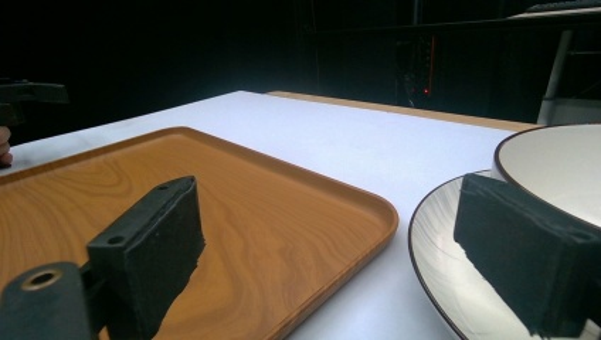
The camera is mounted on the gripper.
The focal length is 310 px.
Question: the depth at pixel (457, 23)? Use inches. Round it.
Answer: 40

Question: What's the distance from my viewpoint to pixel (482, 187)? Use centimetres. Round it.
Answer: 8

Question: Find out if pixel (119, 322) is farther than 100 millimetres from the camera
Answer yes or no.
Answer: no

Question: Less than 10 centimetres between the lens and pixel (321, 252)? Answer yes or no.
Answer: no

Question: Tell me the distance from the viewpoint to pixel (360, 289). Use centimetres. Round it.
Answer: 17

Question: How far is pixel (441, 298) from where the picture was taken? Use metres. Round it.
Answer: 0.14

